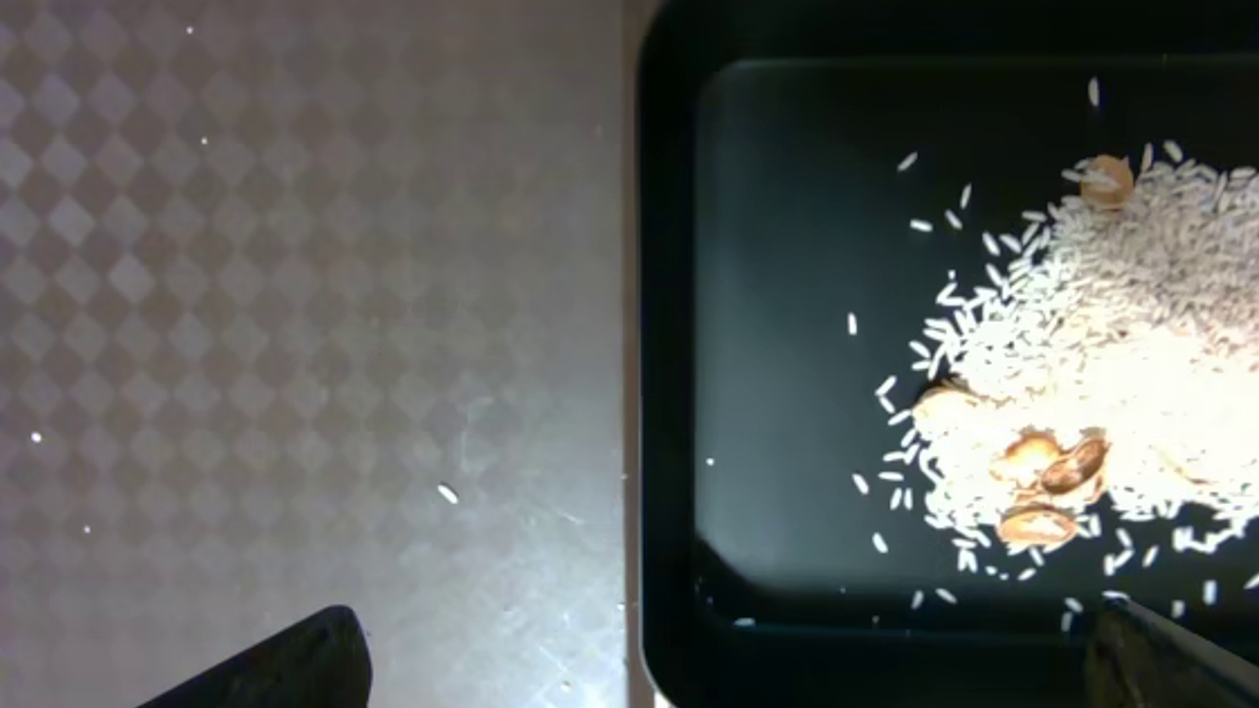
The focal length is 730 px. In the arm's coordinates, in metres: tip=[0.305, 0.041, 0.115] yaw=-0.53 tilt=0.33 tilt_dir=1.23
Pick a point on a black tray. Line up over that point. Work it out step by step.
Black tray: at (796, 88)
Spot straight below the gripper: (742, 474)
Error right in the picture ≈ 0.015 m
Error up in the picture ≈ 0.109 m
Picture right, in the arm's axes = (cos(yaw), sin(yaw)) = (cos(-0.53), sin(-0.53)) = (0.863, -0.506)
Picture up, in the arm's axes = (-sin(yaw), cos(yaw)) = (0.506, 0.863)
Move = error right · picture right + error up · picture up = 0.015 · (0.863, -0.506) + 0.109 · (0.506, 0.863) = (0.068, 0.086) m
Goal = tip + move = (0.305, 0.041) + (0.068, 0.086) = (0.373, 0.127) m
Distance to move = √(0.068² + 0.086²) = 0.110 m
Lined up already (within 0.02 m)? 0.110 ≥ 0.02, so no
